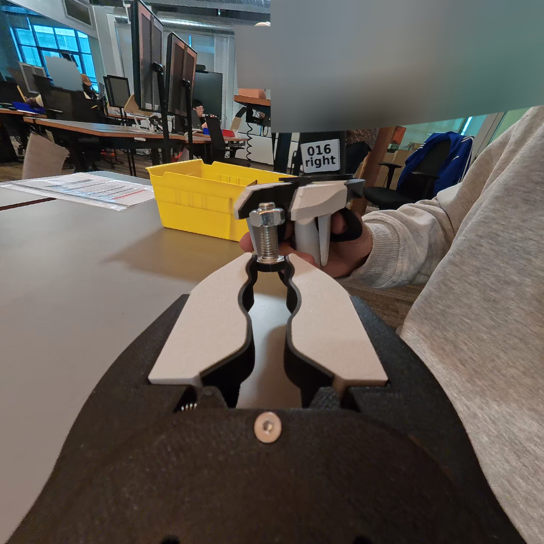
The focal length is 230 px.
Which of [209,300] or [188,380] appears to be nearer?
[188,380]

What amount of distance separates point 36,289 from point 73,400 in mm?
163

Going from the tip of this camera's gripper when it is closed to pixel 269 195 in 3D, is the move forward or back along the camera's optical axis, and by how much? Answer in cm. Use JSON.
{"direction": "forward", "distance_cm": 2.0}

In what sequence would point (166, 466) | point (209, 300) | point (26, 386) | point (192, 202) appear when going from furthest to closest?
point (192, 202)
point (26, 386)
point (209, 300)
point (166, 466)

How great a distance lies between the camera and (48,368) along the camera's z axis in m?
0.178

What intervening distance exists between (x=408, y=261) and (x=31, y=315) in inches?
16.11

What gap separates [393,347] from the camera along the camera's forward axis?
72mm

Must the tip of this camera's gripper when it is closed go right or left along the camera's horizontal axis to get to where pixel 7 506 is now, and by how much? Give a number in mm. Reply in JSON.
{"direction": "left", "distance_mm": 133}

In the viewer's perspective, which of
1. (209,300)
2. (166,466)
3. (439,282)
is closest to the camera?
(166,466)

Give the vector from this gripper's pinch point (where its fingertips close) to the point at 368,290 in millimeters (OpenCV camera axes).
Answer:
(724, 148, 1564)

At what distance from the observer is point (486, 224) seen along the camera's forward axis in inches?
7.89

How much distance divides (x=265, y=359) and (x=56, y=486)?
176 mm

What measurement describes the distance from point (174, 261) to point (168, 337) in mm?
285

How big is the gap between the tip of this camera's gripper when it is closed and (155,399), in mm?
99

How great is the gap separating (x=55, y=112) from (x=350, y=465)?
362.6 centimetres

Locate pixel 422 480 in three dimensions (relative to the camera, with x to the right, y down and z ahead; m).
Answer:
(0.028, 0.039, 0.043)

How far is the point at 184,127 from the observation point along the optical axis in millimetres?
3767

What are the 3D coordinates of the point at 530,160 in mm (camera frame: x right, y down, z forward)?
(205, -88, 181)

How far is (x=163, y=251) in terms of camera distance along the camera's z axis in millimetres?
355

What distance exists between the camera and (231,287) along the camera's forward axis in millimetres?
98

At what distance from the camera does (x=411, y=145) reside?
4524mm

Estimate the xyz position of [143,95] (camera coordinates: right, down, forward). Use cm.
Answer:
(-51.7, -71.3, 92.1)

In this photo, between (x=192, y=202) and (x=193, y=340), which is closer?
(x=193, y=340)

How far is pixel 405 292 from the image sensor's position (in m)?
1.776

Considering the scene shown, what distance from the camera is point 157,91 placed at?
1.015m

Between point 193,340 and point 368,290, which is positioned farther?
point 368,290

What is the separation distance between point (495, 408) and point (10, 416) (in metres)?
0.328
